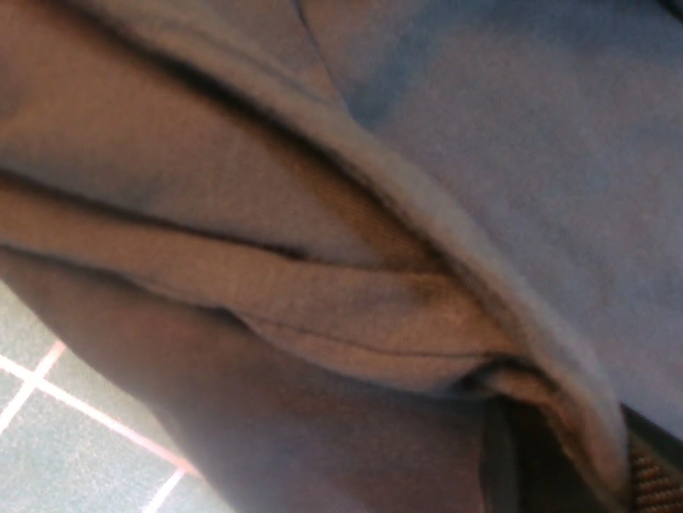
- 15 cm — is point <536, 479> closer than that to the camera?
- yes
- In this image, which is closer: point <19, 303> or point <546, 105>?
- point <19, 303>
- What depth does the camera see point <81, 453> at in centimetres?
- about 16.9 cm
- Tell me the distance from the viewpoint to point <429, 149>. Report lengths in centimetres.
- about 17.1 cm
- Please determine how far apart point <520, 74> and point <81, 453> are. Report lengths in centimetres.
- about 15.5 cm
